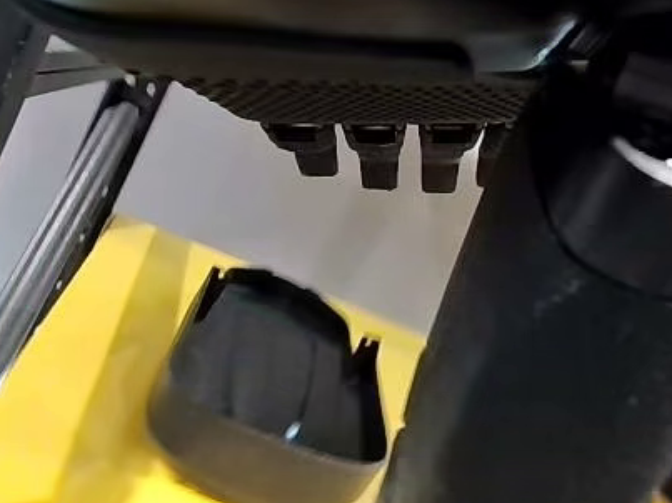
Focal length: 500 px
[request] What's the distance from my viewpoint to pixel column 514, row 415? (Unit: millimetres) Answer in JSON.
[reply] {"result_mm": 70}
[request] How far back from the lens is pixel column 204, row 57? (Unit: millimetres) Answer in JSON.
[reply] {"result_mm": 65}
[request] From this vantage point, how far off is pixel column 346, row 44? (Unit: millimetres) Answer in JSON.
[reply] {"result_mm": 60}
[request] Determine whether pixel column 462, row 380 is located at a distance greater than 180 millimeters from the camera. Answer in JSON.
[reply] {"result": false}
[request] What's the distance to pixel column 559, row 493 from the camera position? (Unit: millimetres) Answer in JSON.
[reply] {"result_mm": 70}
